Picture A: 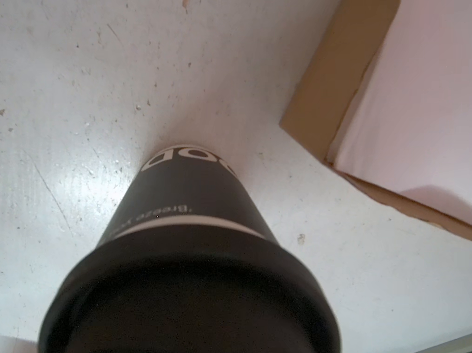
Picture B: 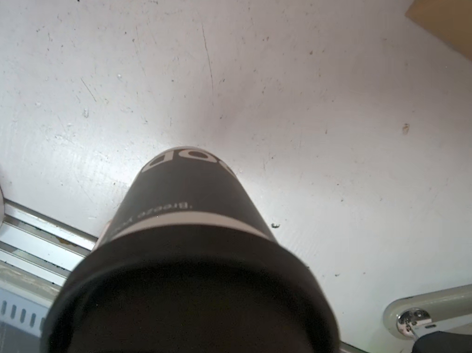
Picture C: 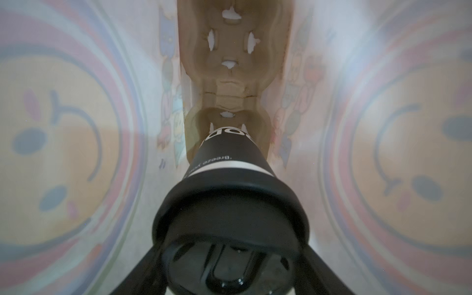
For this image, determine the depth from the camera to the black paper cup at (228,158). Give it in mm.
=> 91mm
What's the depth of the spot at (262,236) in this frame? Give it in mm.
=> 61mm
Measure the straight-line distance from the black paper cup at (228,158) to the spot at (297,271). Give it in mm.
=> 62mm
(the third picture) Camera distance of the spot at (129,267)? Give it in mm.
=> 273mm
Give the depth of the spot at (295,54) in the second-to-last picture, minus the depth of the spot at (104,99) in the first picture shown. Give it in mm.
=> 89mm
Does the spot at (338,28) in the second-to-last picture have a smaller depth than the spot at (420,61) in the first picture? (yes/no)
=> no
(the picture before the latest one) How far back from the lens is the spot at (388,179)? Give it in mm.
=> 280mm
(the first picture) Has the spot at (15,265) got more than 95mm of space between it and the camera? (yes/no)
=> yes
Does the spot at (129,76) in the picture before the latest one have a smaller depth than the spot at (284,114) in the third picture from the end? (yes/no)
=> no
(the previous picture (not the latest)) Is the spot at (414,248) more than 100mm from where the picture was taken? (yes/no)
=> yes
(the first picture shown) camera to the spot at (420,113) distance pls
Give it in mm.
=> 151mm
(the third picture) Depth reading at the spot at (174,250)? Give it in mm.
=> 65mm
